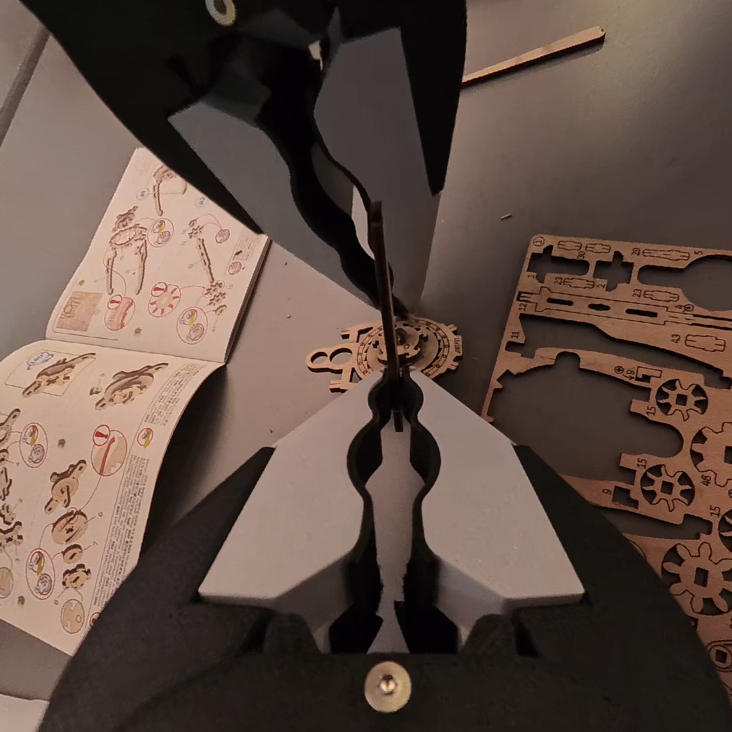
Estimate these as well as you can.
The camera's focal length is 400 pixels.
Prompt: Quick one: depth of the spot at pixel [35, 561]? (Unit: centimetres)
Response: 20.3 centimetres

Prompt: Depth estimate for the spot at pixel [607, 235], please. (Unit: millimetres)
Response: 175 millimetres

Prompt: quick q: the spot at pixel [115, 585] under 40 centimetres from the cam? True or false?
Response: true

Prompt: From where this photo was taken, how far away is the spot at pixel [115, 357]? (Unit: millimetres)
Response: 240 millimetres

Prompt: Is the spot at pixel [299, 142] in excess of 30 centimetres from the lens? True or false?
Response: false

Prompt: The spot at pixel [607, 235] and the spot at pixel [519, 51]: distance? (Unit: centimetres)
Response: 13.4 centimetres

